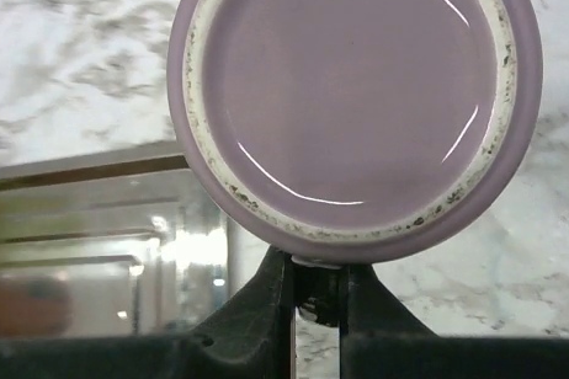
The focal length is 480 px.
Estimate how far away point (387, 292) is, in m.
0.099
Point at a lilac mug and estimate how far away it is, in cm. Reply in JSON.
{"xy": [356, 71], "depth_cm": 11.2}
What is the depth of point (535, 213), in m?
0.296
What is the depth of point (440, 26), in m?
0.107
